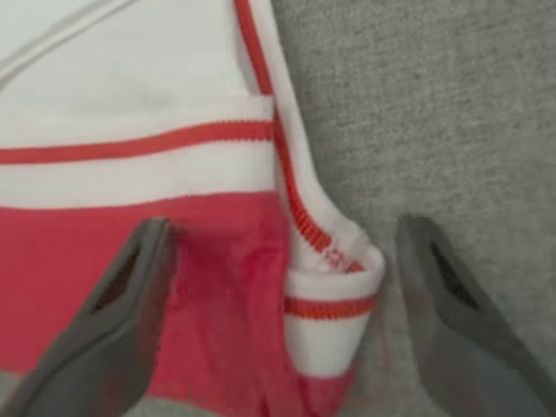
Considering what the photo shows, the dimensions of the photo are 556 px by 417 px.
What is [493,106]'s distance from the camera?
0.093 meters

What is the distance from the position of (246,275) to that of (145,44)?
0.051 metres

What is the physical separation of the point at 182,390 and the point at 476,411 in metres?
0.063

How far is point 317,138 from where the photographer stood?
107mm

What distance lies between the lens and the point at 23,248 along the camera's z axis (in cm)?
13.4

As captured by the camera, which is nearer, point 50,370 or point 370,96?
point 50,370

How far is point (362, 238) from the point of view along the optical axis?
0.327ft

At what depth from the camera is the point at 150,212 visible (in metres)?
0.115

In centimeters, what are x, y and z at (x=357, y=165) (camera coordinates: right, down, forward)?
(1.4, -0.8, 10.3)

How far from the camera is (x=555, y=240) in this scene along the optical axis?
8.8 centimetres

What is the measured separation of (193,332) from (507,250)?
0.194 feet

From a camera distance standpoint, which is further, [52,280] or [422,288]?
[52,280]

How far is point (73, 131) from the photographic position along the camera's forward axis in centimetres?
12.2

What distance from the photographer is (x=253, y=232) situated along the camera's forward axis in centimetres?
10.2

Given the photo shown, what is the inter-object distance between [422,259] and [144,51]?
0.068 m

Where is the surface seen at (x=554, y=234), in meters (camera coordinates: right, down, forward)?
(0.041, 0.004, 0.088)

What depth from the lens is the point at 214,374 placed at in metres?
0.113

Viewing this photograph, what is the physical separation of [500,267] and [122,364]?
0.058 m

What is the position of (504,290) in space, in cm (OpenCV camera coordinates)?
(3.5, 1.3, 9.1)

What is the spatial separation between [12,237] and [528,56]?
0.376 ft

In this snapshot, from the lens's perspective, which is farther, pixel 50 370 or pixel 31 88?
pixel 31 88
